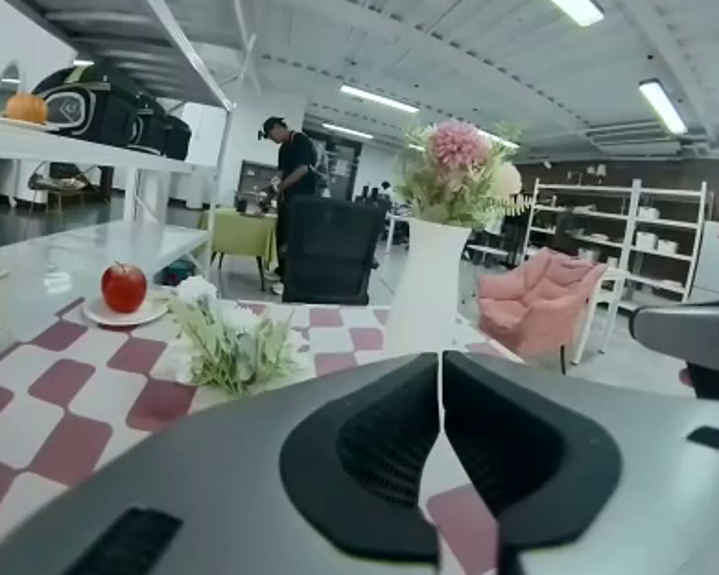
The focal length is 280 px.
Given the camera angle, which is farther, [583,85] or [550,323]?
[583,85]

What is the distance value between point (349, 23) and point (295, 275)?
2.451m

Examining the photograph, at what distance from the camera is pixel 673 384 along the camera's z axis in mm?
1362

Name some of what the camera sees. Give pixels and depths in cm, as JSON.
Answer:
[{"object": "vase", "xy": [426, 284], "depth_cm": 32.1}]

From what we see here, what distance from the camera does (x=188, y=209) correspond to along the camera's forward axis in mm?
4726

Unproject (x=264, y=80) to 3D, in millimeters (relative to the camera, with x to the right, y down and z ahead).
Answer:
(-1841, -3373, 3996)

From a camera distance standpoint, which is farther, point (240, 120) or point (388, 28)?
point (240, 120)

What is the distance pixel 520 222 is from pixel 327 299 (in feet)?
14.873

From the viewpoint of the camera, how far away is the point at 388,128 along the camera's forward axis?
192.45 inches

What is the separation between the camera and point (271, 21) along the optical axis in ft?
7.725

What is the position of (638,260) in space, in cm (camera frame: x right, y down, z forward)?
(403.0, -16.5, 278.6)

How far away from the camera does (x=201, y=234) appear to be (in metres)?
1.707

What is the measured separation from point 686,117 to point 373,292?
4.499 m

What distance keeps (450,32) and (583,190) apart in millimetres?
3455

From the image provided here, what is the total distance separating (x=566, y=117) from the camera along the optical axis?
107.01 inches

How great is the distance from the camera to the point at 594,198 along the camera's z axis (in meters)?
3.288

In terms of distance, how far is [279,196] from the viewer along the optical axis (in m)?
2.516

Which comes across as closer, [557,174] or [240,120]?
[557,174]
